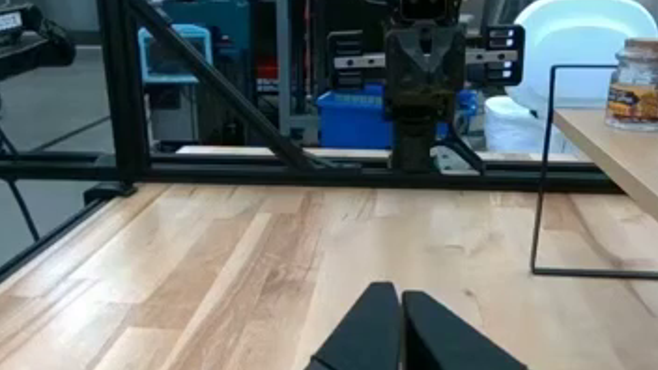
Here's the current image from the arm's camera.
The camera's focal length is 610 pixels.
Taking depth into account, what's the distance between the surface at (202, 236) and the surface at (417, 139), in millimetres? ~291 millimetres
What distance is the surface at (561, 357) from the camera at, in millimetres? ~411 millimetres
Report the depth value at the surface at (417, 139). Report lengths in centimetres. ~74.9 centimetres
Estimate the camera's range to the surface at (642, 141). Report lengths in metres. ~0.386 metres
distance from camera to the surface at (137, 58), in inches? ~30.1 inches
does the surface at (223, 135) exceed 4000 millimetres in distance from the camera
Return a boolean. false
